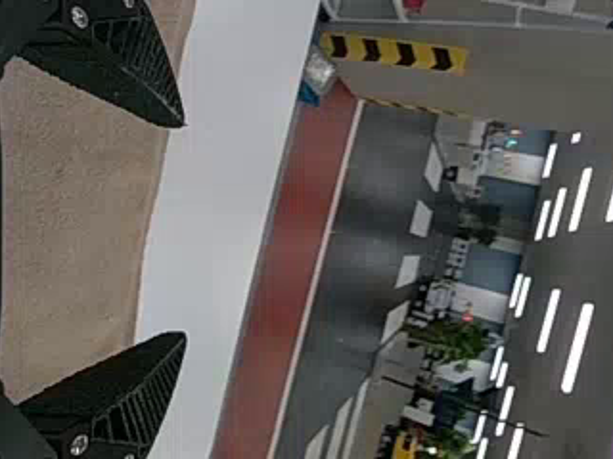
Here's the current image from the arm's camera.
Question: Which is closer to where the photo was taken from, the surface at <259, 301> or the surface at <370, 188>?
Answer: the surface at <259, 301>

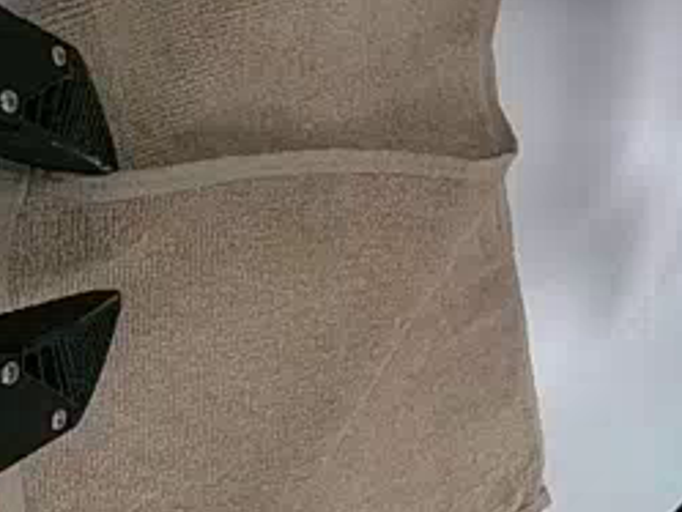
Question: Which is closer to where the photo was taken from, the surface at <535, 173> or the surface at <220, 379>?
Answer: the surface at <220, 379>

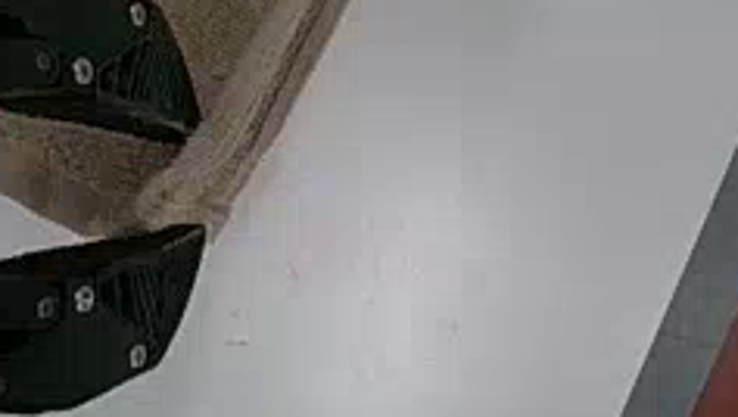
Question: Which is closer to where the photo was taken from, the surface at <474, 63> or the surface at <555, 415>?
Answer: the surface at <474, 63>

